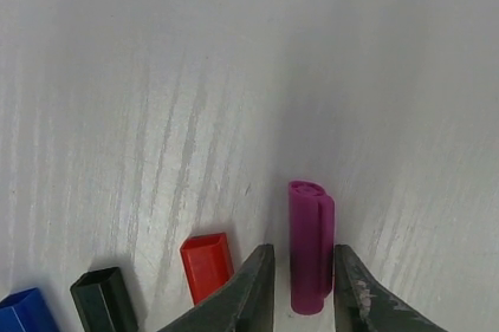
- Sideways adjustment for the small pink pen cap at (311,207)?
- 0.003m right
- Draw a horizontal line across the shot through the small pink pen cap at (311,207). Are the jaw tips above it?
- No
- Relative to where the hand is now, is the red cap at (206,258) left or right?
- Left
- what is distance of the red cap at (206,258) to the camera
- 0.139m
